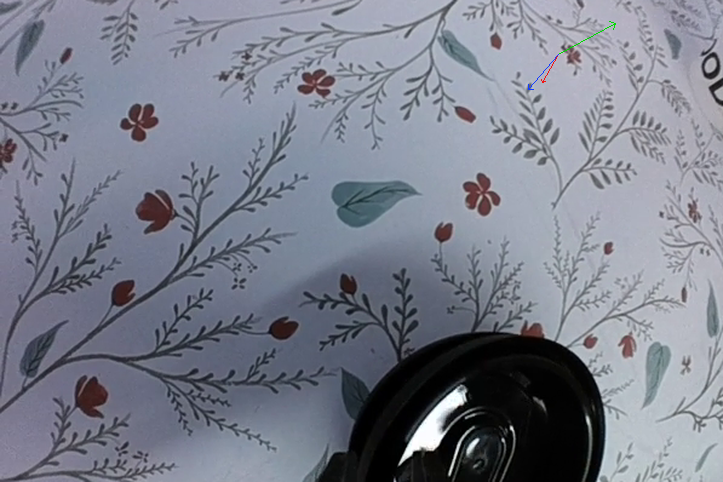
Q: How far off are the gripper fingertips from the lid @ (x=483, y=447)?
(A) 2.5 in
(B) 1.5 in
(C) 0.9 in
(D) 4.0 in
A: B
